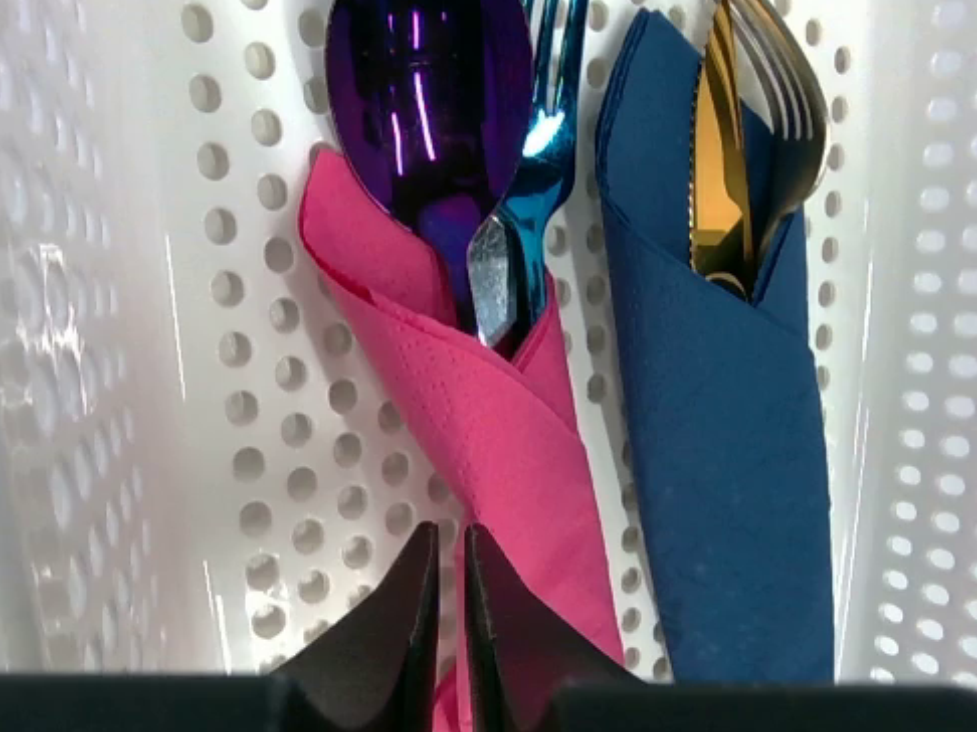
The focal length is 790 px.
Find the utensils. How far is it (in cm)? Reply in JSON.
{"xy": [427, 85], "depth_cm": 14.4}
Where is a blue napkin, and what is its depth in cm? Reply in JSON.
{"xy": [726, 427], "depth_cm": 19.5}
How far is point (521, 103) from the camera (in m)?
0.149
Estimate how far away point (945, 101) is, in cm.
20.1
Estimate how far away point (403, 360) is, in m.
0.143
